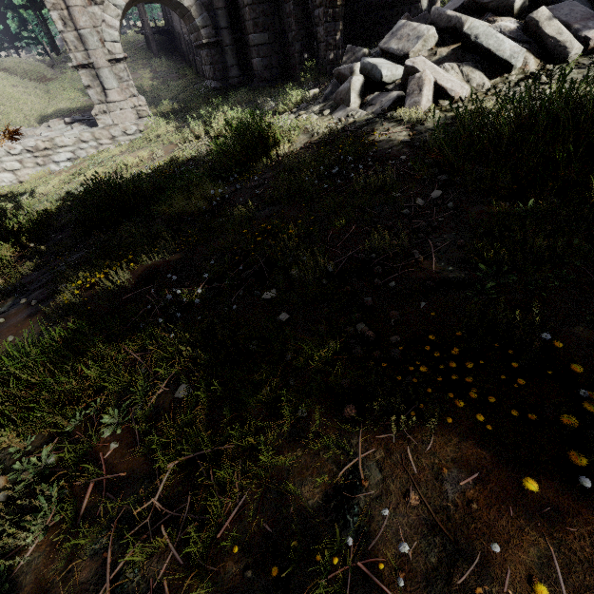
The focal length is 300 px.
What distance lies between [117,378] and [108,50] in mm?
16291

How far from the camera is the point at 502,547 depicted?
46.0 inches

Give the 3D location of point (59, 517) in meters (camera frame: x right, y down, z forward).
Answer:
(-1.42, 1.32, 1.82)

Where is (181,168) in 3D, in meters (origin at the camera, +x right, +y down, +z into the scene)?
(-2.67, -2.95, 6.97)

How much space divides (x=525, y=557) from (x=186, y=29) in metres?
29.5

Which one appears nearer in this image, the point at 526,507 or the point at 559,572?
the point at 559,572

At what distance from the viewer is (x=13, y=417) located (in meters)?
2.27

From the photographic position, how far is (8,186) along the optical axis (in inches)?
509

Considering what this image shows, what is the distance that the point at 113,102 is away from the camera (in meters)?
13.4

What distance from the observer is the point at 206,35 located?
44.6 ft

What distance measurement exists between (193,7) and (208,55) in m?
1.70

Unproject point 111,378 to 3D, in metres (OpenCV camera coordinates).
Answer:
(-1.47, 0.65, 2.40)

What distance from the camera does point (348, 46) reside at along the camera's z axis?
26.1ft

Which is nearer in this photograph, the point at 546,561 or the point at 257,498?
the point at 546,561

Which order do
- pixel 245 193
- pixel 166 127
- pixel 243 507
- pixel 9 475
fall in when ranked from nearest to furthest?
pixel 243 507 → pixel 9 475 → pixel 245 193 → pixel 166 127

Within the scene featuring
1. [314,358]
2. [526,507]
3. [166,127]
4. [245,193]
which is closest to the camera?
[526,507]

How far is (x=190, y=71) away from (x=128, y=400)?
30.6m

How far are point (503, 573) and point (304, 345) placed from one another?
4.78 feet

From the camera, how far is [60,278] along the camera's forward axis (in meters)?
4.27

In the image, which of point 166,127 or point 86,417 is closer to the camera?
point 86,417

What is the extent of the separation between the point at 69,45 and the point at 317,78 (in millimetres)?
10400

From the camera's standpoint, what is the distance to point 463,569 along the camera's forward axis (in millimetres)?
1159

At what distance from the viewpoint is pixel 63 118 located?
16114 millimetres
